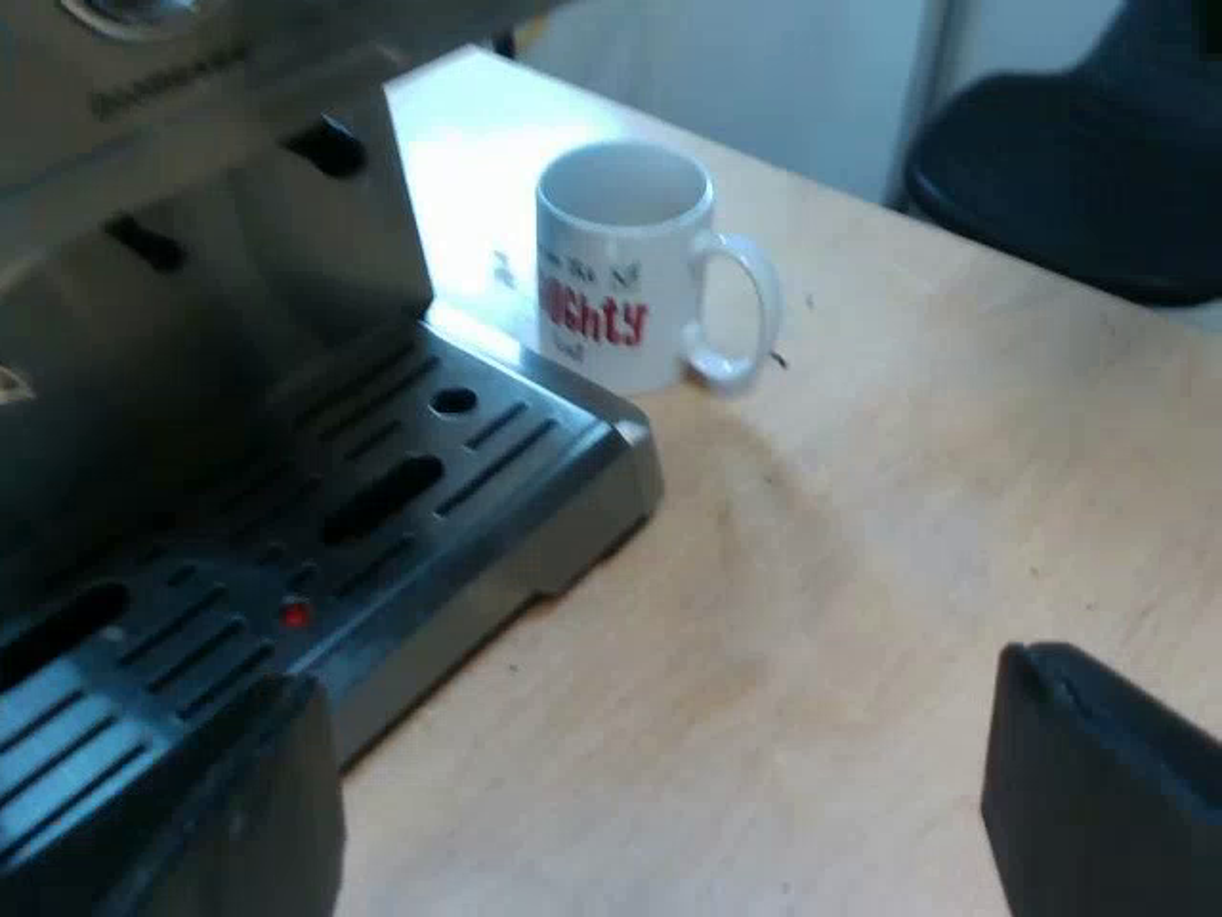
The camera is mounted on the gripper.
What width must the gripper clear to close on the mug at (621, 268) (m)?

roughly 0.106 m

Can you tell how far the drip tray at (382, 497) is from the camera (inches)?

roughly 16.7 in

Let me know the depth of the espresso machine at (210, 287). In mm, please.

roughly 406 mm

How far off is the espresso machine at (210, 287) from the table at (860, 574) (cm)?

roughly 27.3 cm

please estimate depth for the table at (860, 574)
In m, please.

roughly 0.478 m

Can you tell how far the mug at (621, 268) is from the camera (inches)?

roughly 19.5 in

